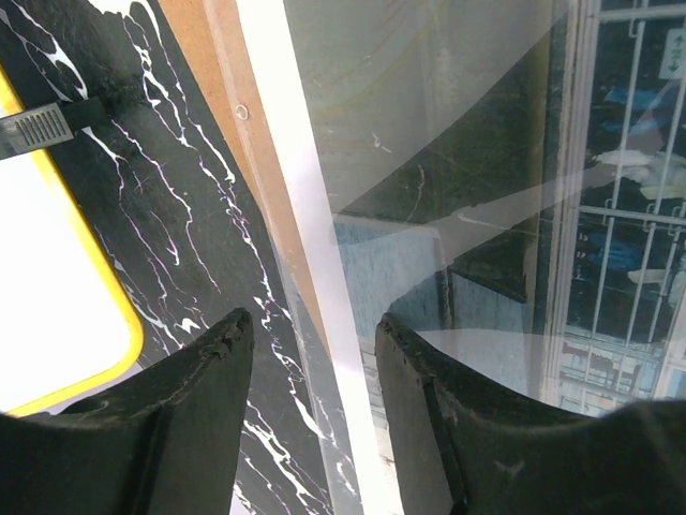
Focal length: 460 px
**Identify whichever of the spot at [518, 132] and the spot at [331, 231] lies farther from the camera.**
My answer is the spot at [331, 231].

